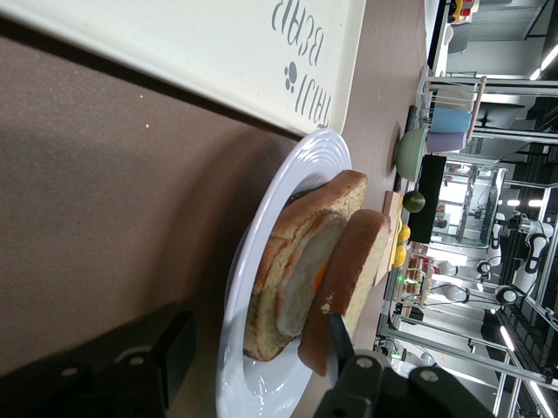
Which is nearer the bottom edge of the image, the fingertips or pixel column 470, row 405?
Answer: pixel column 470, row 405
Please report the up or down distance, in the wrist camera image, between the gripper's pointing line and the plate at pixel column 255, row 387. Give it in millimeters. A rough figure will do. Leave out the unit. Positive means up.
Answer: -57
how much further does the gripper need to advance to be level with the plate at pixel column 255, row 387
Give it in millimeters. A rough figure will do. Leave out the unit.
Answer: 50
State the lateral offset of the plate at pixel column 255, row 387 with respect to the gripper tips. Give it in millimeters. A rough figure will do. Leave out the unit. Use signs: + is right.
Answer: -7
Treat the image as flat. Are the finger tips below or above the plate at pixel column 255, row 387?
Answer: above
